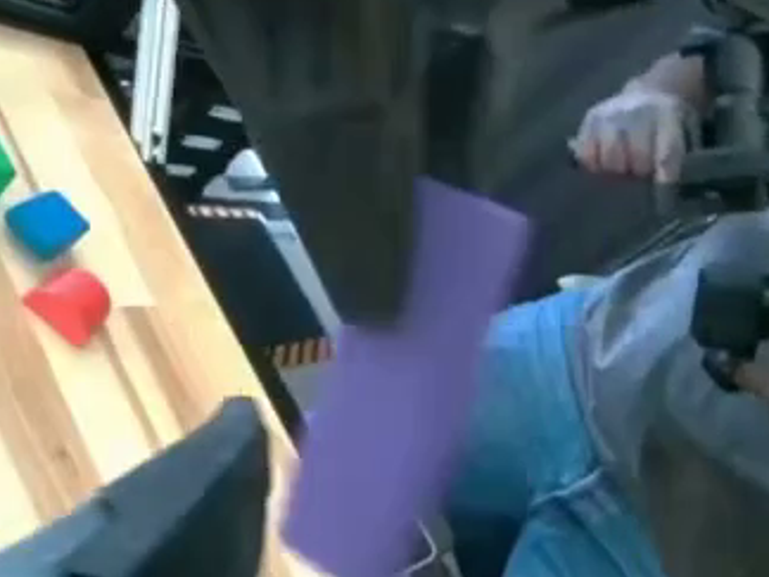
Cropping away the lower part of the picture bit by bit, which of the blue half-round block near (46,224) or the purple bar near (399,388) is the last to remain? The blue half-round block
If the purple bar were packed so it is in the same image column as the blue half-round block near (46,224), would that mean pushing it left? Yes
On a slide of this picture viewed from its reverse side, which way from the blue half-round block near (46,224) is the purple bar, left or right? Left
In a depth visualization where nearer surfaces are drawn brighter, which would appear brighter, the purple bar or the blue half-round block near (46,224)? The purple bar
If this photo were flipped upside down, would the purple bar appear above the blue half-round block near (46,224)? Yes
